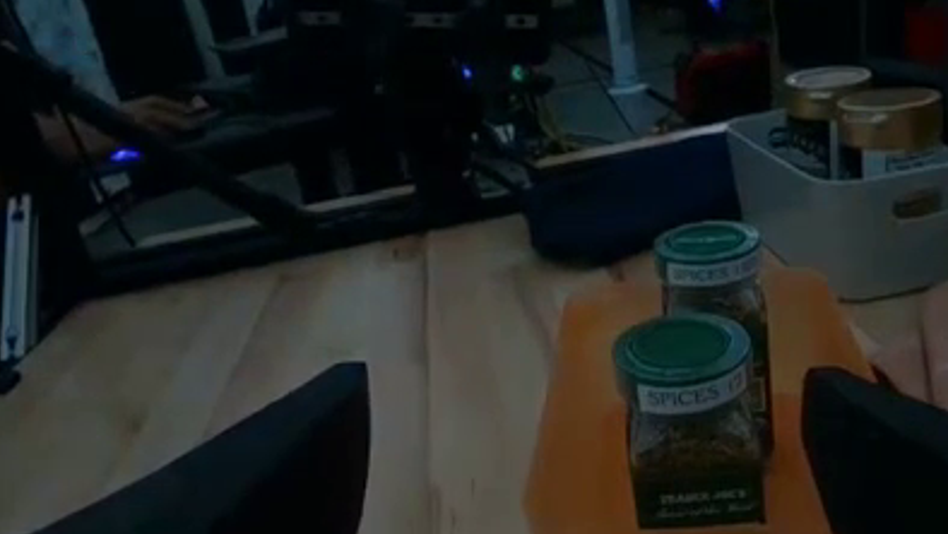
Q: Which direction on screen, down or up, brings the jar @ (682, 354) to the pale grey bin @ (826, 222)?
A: up
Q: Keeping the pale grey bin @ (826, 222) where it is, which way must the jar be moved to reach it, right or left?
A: right
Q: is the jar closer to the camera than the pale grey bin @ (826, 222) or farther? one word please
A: closer
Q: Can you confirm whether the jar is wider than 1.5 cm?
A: yep
